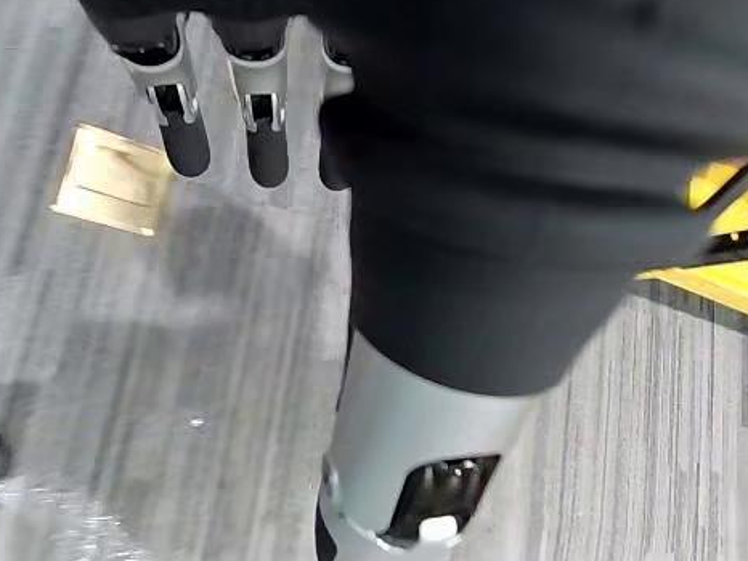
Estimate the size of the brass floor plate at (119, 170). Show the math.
True span ≈ 11.2 cm
Opposite edges: (102, 223), (129, 140)
Span in the image = sqrt((129 - 102)^2 + (223 - 140)^2) = 87 px
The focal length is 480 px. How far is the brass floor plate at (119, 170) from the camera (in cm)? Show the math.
Depth = focal length * true span / span in the image = 480 * 11.2 / 87 = 61.8 cm
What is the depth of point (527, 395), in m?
0.083
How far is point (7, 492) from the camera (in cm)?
55.1
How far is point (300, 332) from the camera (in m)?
0.655
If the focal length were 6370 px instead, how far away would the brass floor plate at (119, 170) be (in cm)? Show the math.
Depth = focal length * true span / span in the image = 6370 * 11.2 / 87 = 820.0 cm
